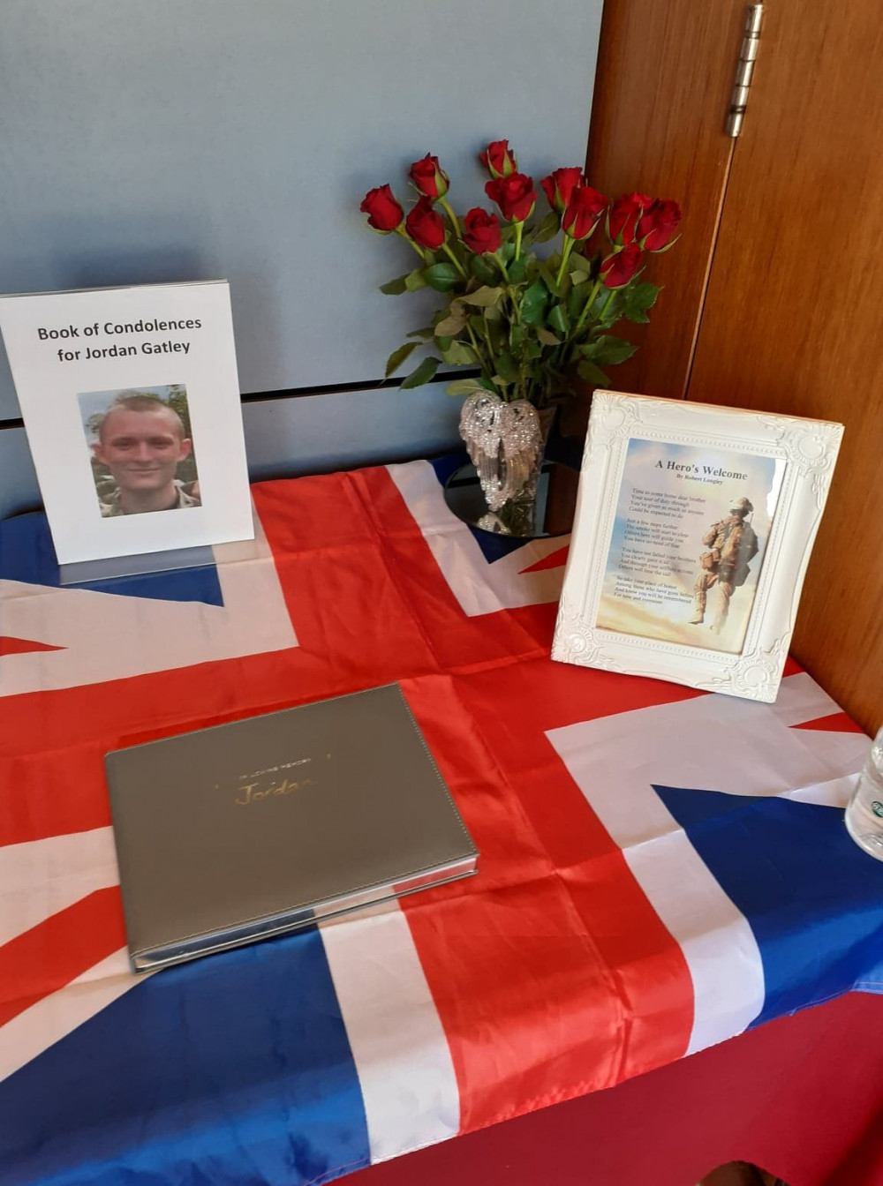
Q: i need the depth for the bouquet of red roses seen at [521, 282]
(in m)
A: 1.25 m
Q: Which is further into the scene, the surface at [391, 996] or the surface at [237, 226]?
A: the surface at [237, 226]
Q: how far away is the crystal glass vase seen at [506, 458] from the camera in this shot
(in m)
A: 1.34 m
Q: What's the straight distance from the bouquet of red roses seen at [521, 282] over to the surface at [237, 226]? (in m)
A: 0.30 m
Q: Find the depth of the photograph of smiling man seen at [140, 450]. (in m)
A: 1.27 m
Q: What distance separates the grey condolence book seen at [276, 823] from the camera? (in m)
A: 1.02 m
Q: dist the photograph of smiling man seen at [140, 450] to the crystal glass vase seen at [506, 458]? (in m)
A: 0.38 m
